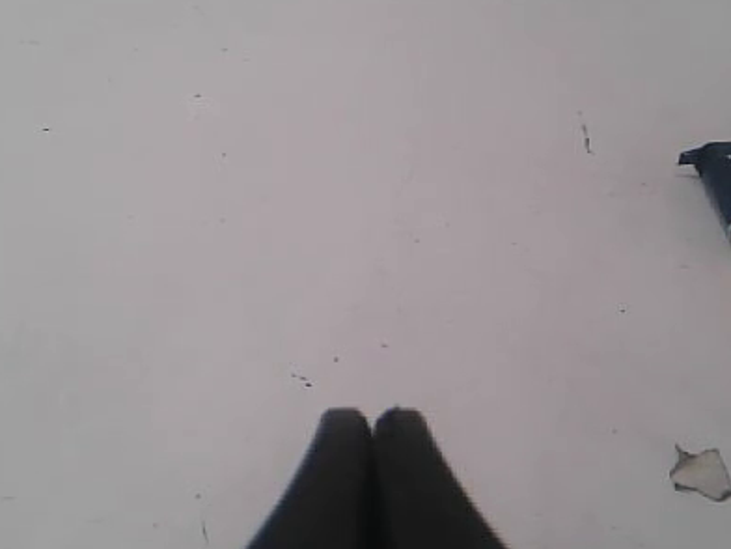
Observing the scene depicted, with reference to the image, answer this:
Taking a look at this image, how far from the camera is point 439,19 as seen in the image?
586 millimetres

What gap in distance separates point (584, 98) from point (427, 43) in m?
0.104

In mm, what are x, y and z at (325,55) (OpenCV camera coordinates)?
(-24, -129, 536)

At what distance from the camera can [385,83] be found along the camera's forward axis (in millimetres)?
512

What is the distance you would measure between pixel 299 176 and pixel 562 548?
21.6 centimetres

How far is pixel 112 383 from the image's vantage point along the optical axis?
12.82 inches

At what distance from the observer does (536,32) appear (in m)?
0.581

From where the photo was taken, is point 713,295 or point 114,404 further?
point 713,295

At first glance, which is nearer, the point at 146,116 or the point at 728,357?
the point at 728,357

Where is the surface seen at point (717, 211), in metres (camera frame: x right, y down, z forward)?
(0.166, -0.030, 0.437)

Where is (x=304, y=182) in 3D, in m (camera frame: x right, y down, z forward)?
(-0.029, -0.044, 0.431)

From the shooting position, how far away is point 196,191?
0.418 m

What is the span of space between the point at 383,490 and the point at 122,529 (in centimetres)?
20.8

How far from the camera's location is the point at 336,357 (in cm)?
34.4

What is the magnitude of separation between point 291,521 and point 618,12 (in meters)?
0.590

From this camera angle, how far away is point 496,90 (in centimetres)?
51.7

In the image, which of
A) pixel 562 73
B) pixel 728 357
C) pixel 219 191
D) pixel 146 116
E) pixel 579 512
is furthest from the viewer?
pixel 562 73

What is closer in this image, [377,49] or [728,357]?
[728,357]

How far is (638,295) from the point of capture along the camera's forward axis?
38.5cm

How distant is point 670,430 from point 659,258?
0.102m

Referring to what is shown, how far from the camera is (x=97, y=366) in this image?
1.087ft

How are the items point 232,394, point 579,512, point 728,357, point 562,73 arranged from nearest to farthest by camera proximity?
point 579,512, point 232,394, point 728,357, point 562,73

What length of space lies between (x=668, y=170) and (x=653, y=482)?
0.203 m
